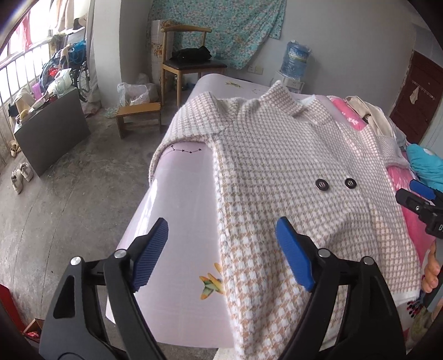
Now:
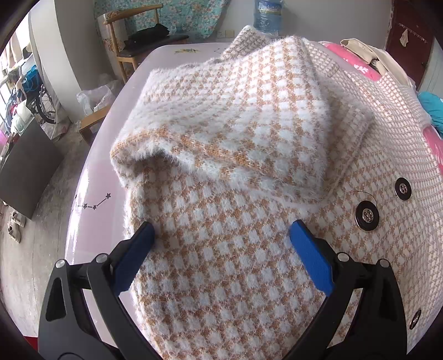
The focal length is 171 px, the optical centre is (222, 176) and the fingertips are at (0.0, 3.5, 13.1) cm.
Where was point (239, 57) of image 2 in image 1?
[270, 103]
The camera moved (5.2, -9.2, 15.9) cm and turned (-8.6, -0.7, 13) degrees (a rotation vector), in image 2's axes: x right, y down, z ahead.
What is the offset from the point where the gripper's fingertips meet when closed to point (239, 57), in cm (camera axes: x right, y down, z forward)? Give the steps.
In image 1: (270, 103)
Lens distortion: too large to triangulate
Depth: about 23.8 cm
Right of the camera: about 2.8 cm
Down from the camera: about -20.4 cm
Offset = (right, down, depth) - fingertips = (2.8, -20.4, 23.8) - (0.0, 3.5, 13.1) = (2.8, -23.9, 10.7) cm
Would the fingertips close on that exact spot? no
